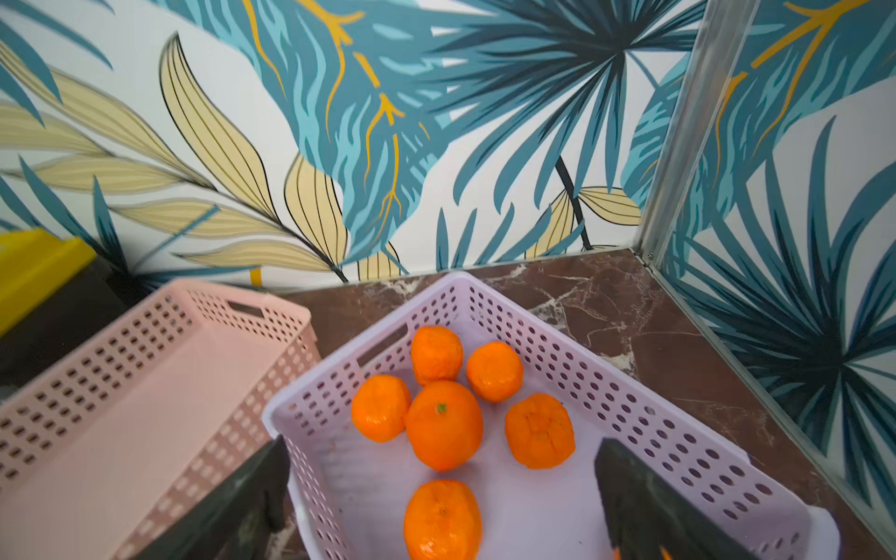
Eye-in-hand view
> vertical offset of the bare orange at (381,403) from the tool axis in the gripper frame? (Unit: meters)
You'd move 0.161 m down.
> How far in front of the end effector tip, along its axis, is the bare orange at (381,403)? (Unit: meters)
About 0.167 m, forward only.
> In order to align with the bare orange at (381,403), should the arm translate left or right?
Going by the photo, left.
